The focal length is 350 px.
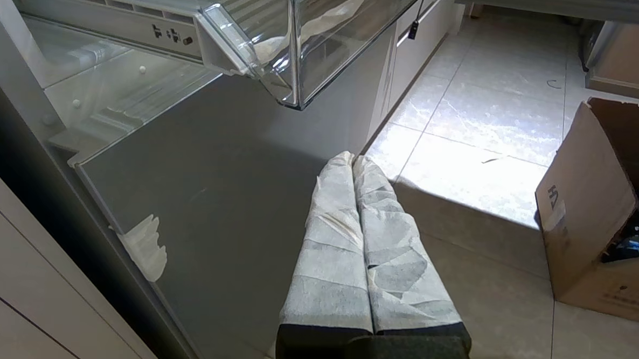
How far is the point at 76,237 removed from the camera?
38.3 cm

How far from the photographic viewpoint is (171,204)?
40.8 cm

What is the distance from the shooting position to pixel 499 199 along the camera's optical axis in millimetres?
1359

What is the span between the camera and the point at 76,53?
30.4 centimetres

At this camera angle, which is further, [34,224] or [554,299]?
[554,299]

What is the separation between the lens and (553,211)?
116.3 centimetres

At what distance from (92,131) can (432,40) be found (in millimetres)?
2036

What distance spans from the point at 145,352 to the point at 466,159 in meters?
1.383

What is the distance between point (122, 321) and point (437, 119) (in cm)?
160.4

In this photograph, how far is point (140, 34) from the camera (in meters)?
0.263

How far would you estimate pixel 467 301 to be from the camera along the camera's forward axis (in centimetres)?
105.7

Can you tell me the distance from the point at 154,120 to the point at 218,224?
0.707 feet

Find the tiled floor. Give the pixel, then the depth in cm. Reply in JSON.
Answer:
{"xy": [483, 128], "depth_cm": 169.6}

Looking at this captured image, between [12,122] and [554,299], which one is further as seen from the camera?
[554,299]

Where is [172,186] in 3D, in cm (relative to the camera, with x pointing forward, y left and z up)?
(39.8, 16.8, -0.8)

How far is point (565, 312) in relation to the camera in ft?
3.343

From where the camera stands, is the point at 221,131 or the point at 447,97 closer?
the point at 221,131

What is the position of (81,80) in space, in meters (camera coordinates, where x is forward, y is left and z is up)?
(0.309, 0.210, 0.087)
